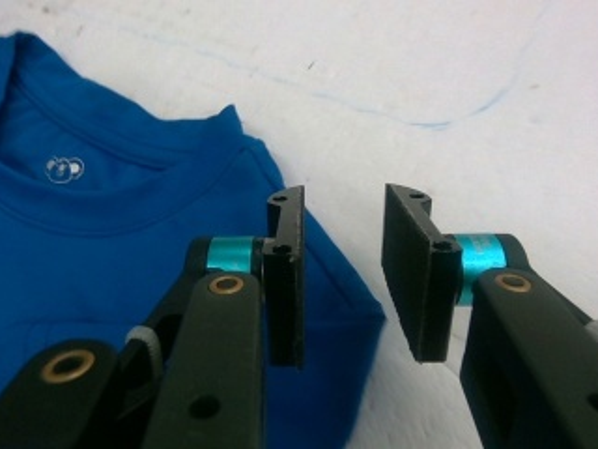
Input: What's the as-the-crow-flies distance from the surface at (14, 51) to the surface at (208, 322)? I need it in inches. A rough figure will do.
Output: 8 inches
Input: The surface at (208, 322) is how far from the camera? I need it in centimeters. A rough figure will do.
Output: 6 centimeters
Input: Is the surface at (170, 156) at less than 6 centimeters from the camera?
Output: nope
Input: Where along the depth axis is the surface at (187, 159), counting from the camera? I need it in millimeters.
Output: 146 millimeters
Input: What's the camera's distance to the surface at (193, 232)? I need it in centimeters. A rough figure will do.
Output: 14 centimeters
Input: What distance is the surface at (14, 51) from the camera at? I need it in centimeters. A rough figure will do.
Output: 18 centimeters
